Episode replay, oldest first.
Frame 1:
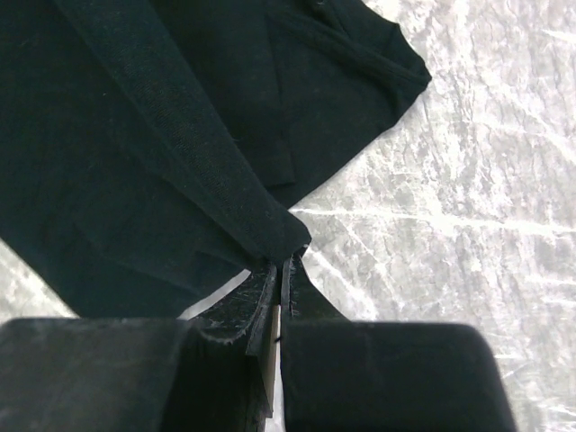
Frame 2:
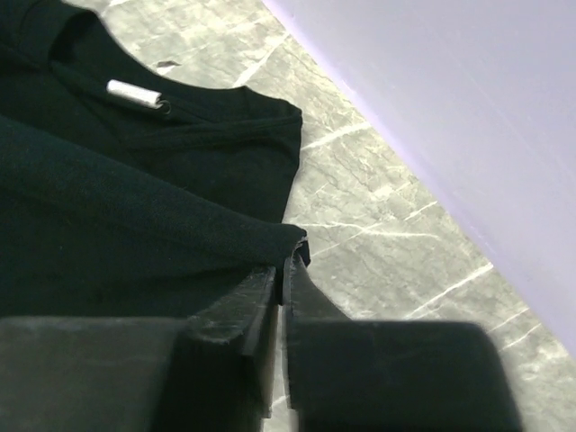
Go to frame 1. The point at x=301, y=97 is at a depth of 9.5 in.
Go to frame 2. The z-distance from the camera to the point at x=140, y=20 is 9.8 in.
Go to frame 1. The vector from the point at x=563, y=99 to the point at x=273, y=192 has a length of 9.3 in.
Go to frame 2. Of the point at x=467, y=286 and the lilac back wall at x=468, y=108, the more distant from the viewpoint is the point at x=467, y=286.
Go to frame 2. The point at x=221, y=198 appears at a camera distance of 9.2 in.
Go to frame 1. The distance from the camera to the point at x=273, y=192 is 9.8 in.
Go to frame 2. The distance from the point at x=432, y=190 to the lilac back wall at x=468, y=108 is 3.4 in.
